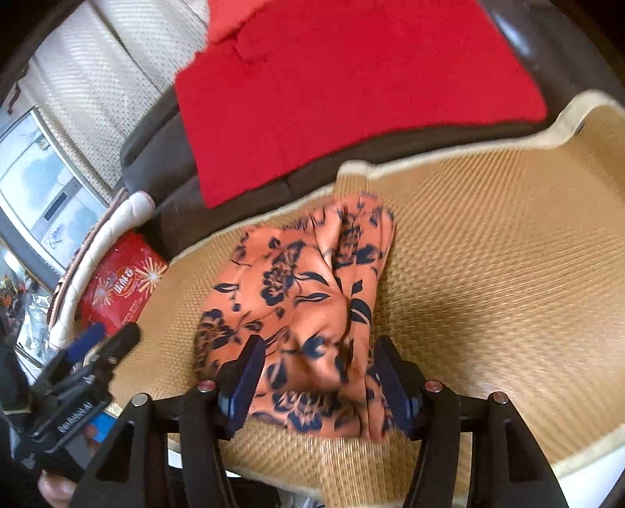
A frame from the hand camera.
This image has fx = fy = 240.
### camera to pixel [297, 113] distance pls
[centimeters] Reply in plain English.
Pixel [297, 113] lies at roughly 45.0cm from the camera.

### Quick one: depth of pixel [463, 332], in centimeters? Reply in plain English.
Pixel [463, 332] lies at roughly 20.0cm from the camera.

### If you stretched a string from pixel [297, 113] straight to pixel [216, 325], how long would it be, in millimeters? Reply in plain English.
Pixel [297, 113] and pixel [216, 325] are 462mm apart.

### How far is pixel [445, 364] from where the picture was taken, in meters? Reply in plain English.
Pixel [445, 364] appears at a camera distance of 0.191m.

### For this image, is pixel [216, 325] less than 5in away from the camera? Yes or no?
no

